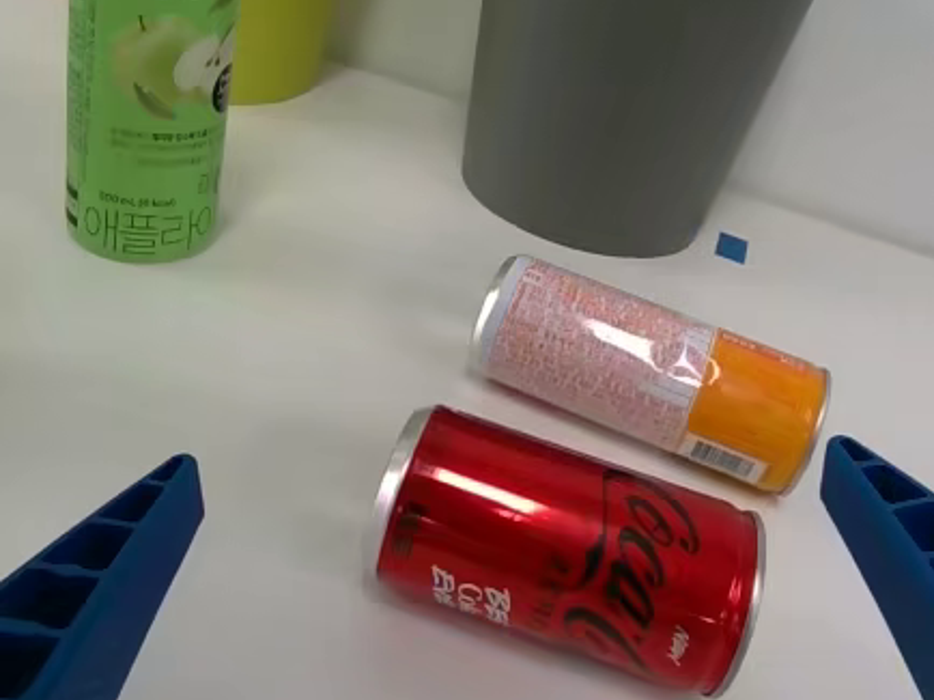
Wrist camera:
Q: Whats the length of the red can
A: 10.5 cm
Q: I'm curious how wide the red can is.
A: 5.3 cm
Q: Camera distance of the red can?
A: 22.3 cm
